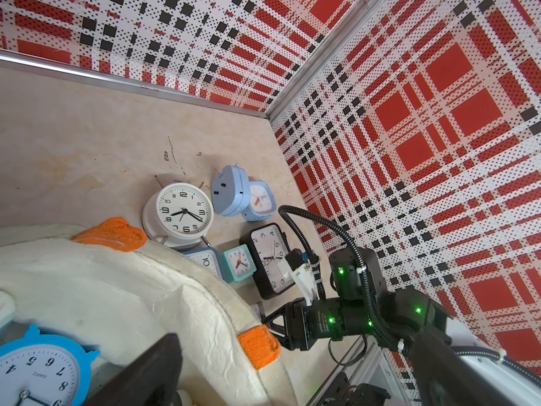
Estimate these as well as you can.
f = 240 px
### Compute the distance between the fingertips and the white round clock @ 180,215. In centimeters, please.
39.9 cm

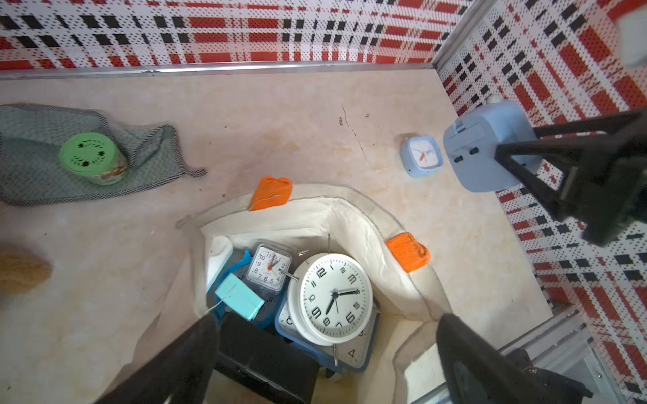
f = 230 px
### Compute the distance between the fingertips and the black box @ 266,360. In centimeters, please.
23.9 cm

